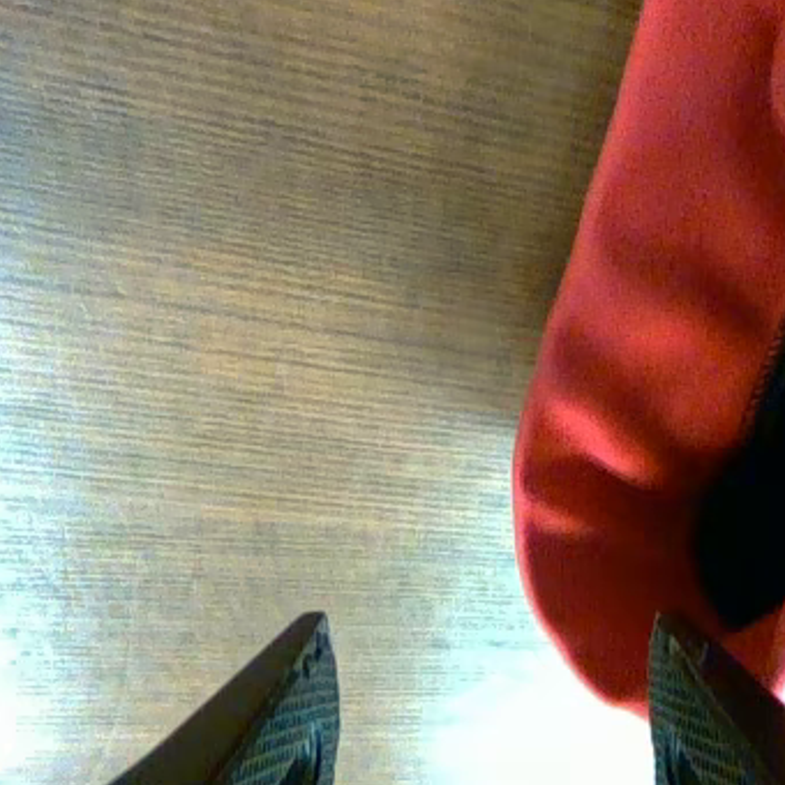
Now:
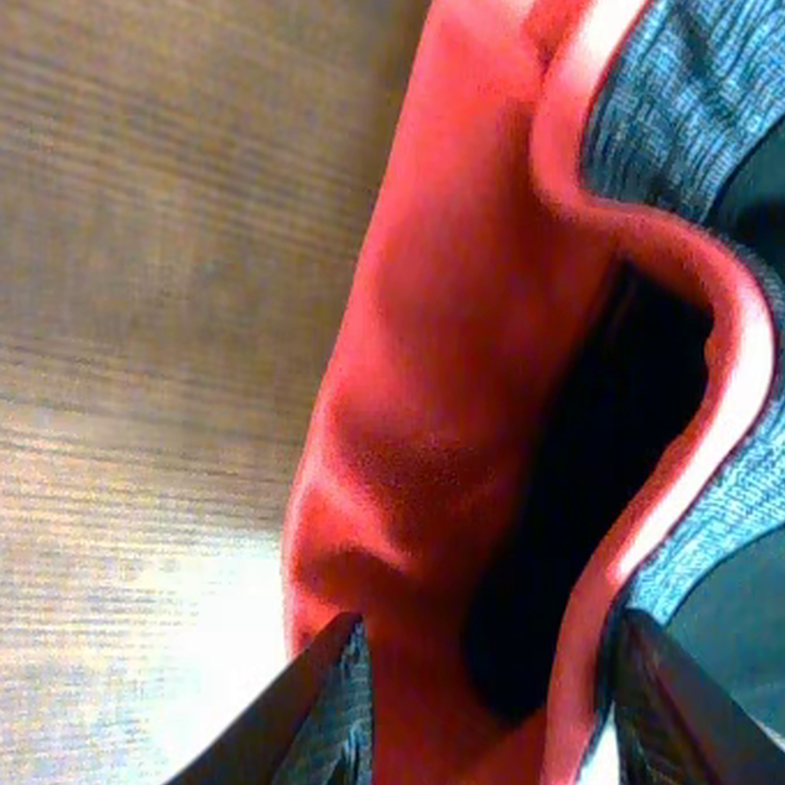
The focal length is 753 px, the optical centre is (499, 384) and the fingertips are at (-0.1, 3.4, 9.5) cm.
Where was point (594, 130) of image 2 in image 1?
out of view
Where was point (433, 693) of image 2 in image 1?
[657, 588]
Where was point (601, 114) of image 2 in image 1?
out of view
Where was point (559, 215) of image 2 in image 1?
out of view
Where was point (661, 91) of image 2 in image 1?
out of view
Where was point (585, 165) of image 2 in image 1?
out of view
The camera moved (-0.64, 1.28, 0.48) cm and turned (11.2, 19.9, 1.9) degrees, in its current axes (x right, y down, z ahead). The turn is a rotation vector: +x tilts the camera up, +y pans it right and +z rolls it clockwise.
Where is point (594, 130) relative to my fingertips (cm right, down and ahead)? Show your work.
In image 1: out of view, so can't triangulate
Depth by eye ~ 11.3 cm
Right of the camera = (x - centre x) * depth / focal length = (594 - 499) * 11.3 / 753 = 1.4 cm
Down from the camera = (y - centre y) * depth / focal length = (130 - 384) * 11.3 / 753 = -3.8 cm
From the fingertips = (right, down, depth) - fingertips = (1.4, -3.8, 11.3) - (-0.1, 3.4, 9.5) = (1.5, -7.2, 1.8) cm
Is that point where the fingertips would close? no
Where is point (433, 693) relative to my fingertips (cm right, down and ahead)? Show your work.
In image 1: (657, 588)
Lens distortion: small
Corrected for the turn = (657, 588) rotated by (-11.2, -19.9, -1.9) degrees = (403, 753)
Shift in y = 753 - 693 = 60 px
Pixels from centre = 753 - 384 = 369 px
Depth = (focal length * move down - pixels from centre * move ahead) / shift = (753 * 1.28 - 369 * 0.48) / 60 = (963.84 - 177.12) / 60 = 786.72 / 60 = 13.1 cm
Right of the camera = (x - centre x) * depth / focal length = (433 - 499) * 13.1 / 753 = -1.1 cm
Down from the camera = (y - centre y) * depth / focal length = (693 - 384) * 13.1 / 753 = 5.4 cm
From the fingertips = (right, down, depth) - fingertips = (-1.1, 5.4, 13.1) - (-0.1, 3.4, 9.5) = (-1.0, 2.0, 3.6) cm
Is that point where the fingertips would close? no
